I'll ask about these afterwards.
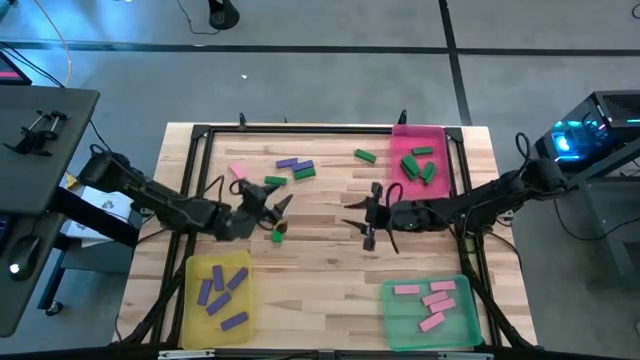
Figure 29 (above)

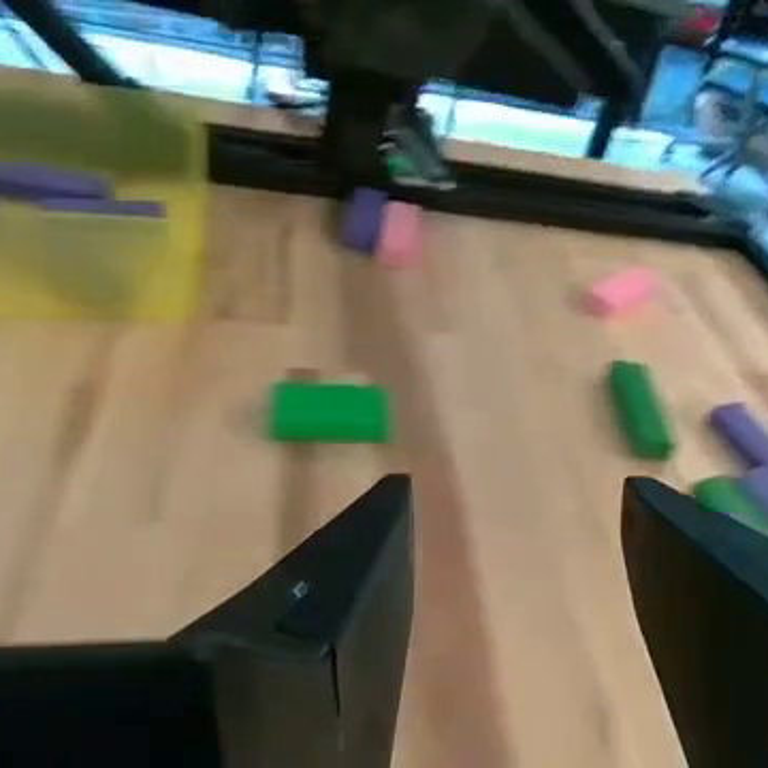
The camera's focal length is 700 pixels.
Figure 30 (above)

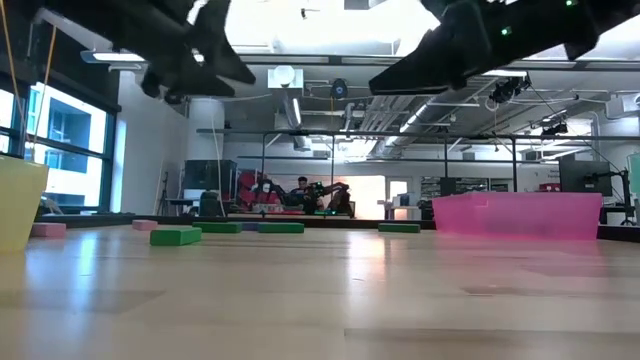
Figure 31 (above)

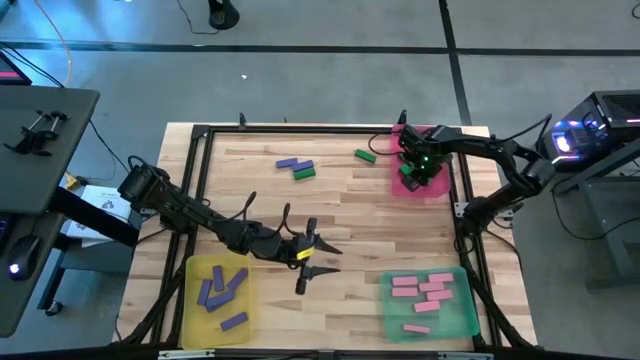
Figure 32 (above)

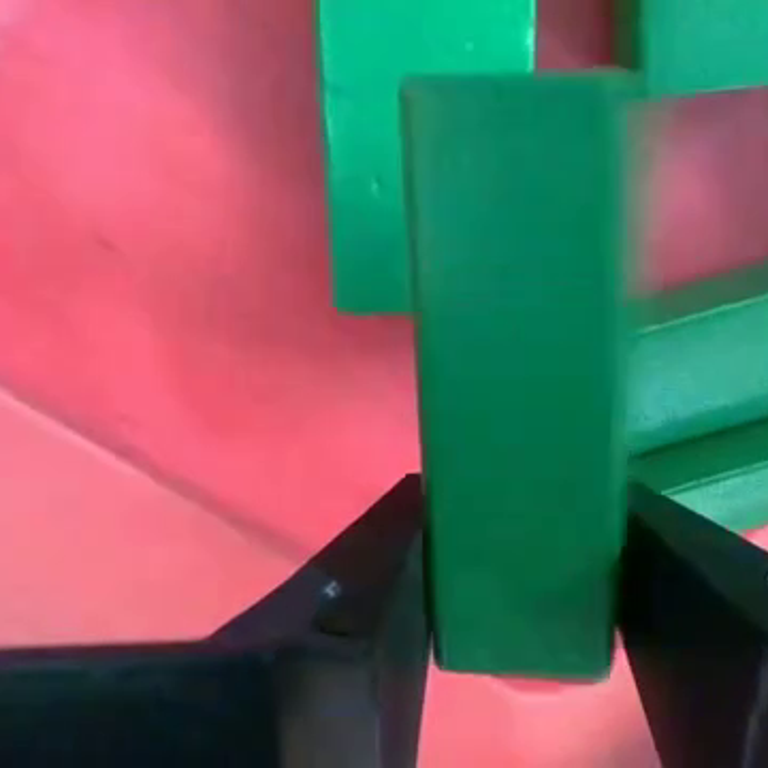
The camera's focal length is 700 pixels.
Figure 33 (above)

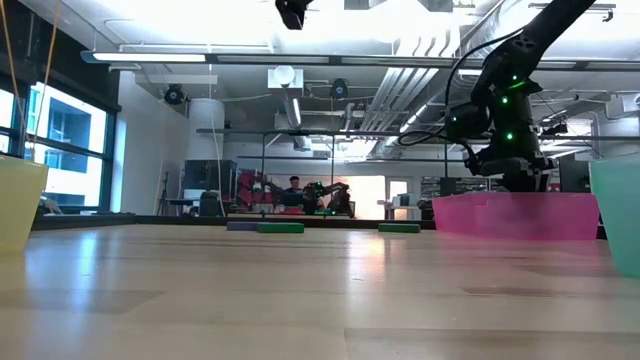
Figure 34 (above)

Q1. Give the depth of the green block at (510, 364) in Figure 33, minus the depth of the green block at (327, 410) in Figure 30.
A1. -270 mm.

